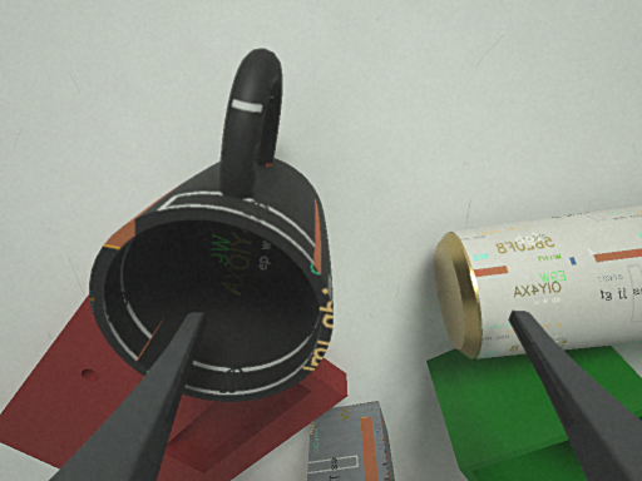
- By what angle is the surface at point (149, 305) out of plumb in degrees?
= 2
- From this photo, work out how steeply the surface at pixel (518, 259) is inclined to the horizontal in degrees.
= 58
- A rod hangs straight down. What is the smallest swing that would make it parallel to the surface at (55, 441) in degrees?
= 90
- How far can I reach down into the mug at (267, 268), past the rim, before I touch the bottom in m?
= 0.07
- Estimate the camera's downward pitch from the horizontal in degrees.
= 63
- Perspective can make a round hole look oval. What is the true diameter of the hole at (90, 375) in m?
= 0.01
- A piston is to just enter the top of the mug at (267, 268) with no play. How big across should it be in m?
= 0.06
